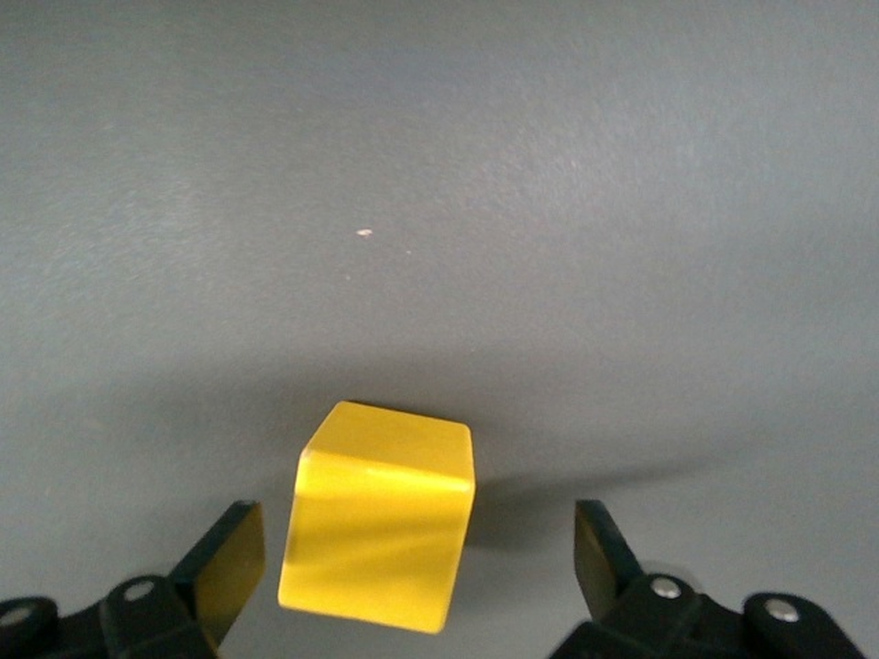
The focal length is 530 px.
How much is the width of the block (meters)? Side to side, the width of the block is about 0.047 m.
Distance of the block from the lens (meters)? The picture puts the block at a depth of 0.140 m.
